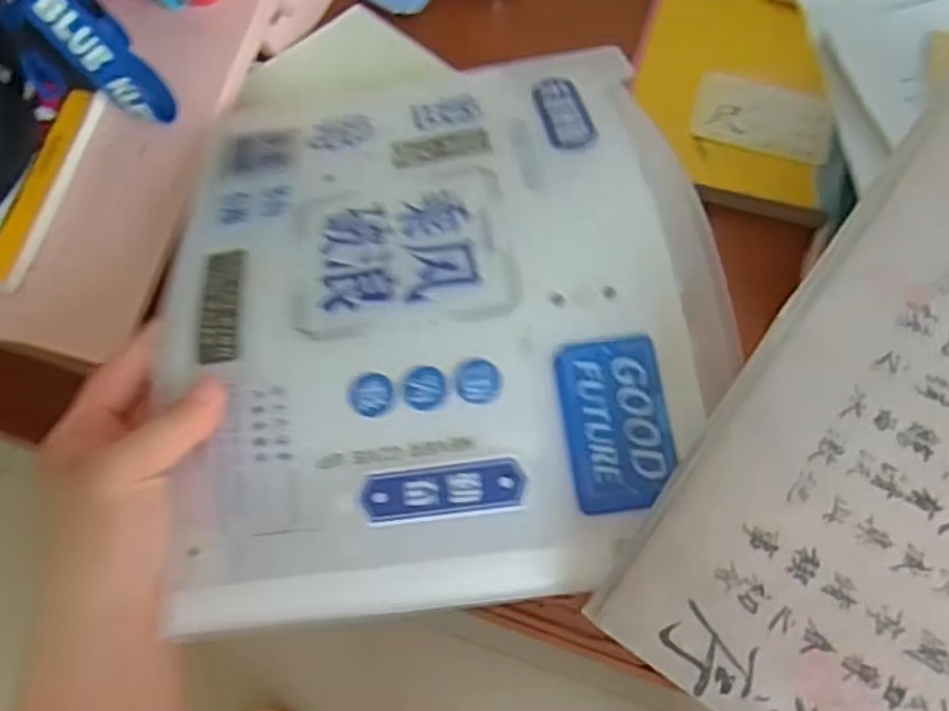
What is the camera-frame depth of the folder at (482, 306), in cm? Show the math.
Opposite edges: (450, 75), (446, 610)
Real size across the view ≈ 24.8 cm
Apparent size = √((450 − 446)² + (610 − 75)²) = 535 px
Focal length ≈ 820 px
Depth = focal length × real size ÷ apparent size = 820 × 24.8 ÷ 535 = 38.0 cm
